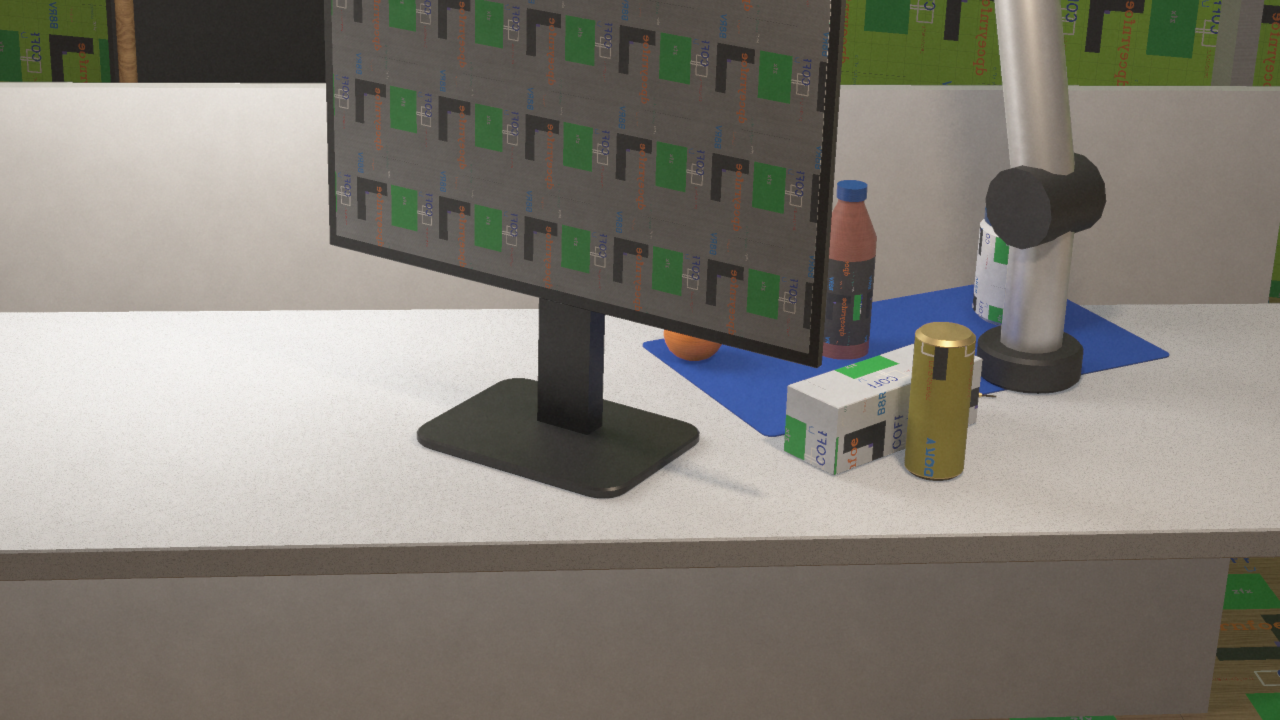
Need depth of pixel (444, 373) from the camera. Give it in meters. Reply in plain English. Answer: Depth: 2.18 meters.
What depth would a depth sensor at the camera report for the box at (856, 411)? Give it in meters. Reply in plain English. Answer: That's 1.98 meters.
For this image, determine the depth of the bottle at (850, 274). Give it in meters. Reply in plain English. Answer: It's about 2.20 meters away.
Tell me the distance from the camera to the monitor at (592, 192). Give it in meters. Reply in plain English. Answer: Around 1.93 meters.
So how far is the box at (856, 411) from pixel (630, 438)? Give it in meters. Reply in plain English. Answer: 0.21 meters or so.
How far is pixel (630, 438) from where the picture was taken? Give it in meters. Reply in plain English. Answer: Approximately 2.03 meters.
What's the range from the camera to the can at (939, 400)? Give it in meters. Reply in plain English. Answer: It's about 1.96 meters away.
Is pixel (666, 183) or pixel (533, 299) the nearer one? Reply in plain English. Answer: The nearer one is pixel (666, 183).
